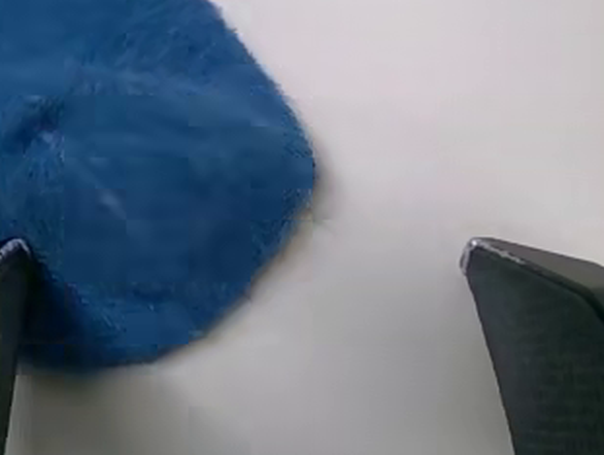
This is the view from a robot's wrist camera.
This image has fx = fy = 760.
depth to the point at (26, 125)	4 inches
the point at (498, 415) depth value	4 inches
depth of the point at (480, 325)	4 inches
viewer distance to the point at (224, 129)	4 inches
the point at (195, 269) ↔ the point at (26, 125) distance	1 inch
